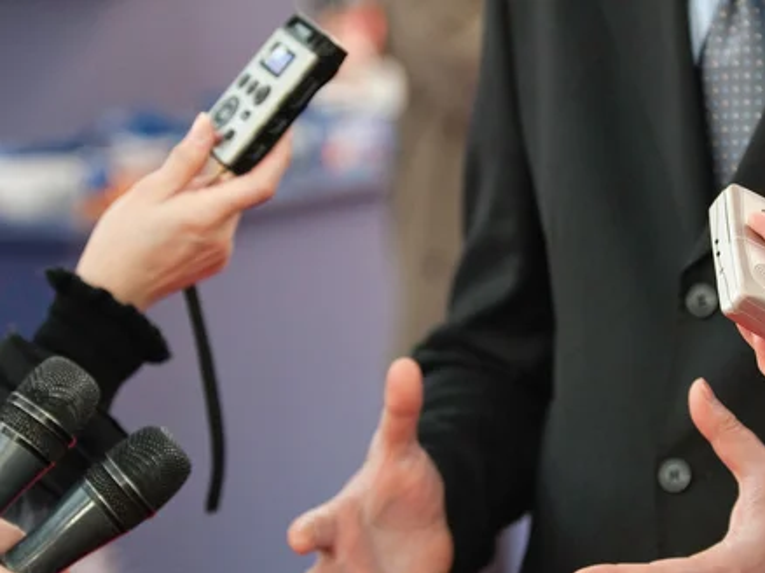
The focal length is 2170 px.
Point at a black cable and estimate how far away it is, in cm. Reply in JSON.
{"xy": [208, 397], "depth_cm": 154.2}
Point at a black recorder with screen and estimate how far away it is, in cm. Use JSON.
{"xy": [273, 93], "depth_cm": 147.3}
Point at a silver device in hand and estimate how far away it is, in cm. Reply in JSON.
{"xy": [764, 278], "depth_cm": 122.0}
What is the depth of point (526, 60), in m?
1.543
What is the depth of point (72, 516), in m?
1.234
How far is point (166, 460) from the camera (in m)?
1.262
